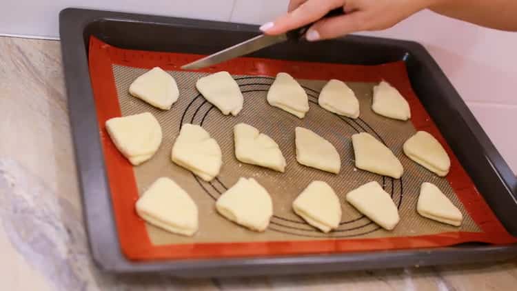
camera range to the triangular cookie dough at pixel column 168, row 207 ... 0.838m
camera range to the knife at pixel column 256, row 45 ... 0.913m
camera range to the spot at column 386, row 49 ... 1.128m
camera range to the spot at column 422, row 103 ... 1.110m
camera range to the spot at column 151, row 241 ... 0.822m
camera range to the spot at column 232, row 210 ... 0.862m
